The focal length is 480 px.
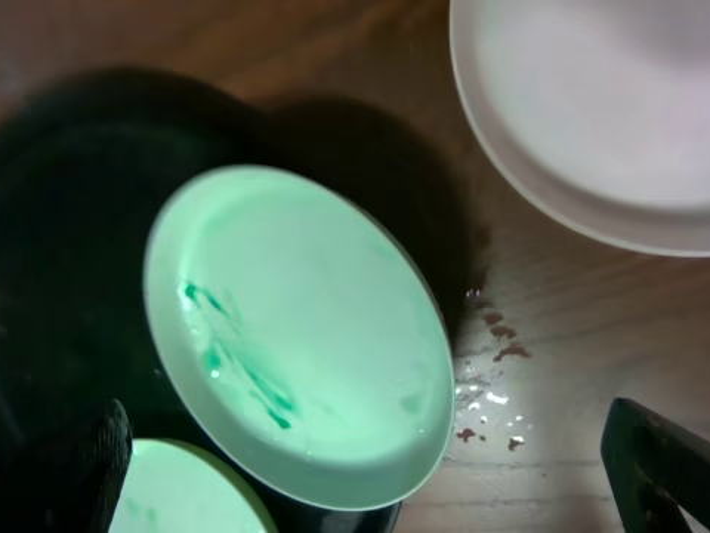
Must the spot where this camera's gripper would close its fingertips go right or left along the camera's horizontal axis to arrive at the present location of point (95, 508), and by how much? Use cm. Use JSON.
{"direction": "left", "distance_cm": 4.6}

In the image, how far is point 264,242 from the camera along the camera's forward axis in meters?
0.247

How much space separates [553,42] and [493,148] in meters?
0.049

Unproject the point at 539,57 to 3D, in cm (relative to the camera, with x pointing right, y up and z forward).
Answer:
(7.7, 8.7, 19.8)

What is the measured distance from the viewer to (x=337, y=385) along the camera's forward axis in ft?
0.841

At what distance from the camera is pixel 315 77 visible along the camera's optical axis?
236 mm

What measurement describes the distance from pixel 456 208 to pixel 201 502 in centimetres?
26.2

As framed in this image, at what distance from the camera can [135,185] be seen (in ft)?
0.938

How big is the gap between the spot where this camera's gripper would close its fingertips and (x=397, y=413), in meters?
0.151

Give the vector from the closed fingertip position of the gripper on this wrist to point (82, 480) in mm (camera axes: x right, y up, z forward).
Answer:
(-45, -1, -16)

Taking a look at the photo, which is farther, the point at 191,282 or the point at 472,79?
the point at 191,282

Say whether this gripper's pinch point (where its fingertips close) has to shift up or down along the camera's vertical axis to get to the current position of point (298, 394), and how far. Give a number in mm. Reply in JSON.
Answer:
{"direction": "down", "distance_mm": 38}

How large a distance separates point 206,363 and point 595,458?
0.737ft

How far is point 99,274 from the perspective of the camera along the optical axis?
0.315 meters

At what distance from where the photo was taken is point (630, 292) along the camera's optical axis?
21.4cm

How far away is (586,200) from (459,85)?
0.074 m

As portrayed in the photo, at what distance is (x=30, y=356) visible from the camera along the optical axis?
0.360m

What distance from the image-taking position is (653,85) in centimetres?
18.8

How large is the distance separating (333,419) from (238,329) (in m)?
0.074

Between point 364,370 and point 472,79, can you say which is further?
point 364,370

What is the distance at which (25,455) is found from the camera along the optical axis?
67 mm

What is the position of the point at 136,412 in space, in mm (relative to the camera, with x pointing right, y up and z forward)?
(-153, -103, 337)

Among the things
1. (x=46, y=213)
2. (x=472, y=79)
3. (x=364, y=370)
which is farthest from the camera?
(x=46, y=213)

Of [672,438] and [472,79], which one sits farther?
[472,79]

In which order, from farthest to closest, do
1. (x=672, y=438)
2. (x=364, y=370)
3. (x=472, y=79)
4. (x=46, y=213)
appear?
(x=46, y=213)
(x=364, y=370)
(x=472, y=79)
(x=672, y=438)

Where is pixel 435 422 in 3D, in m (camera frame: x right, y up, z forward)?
(0.037, -0.072, 0.221)

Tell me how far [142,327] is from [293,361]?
11.5 centimetres
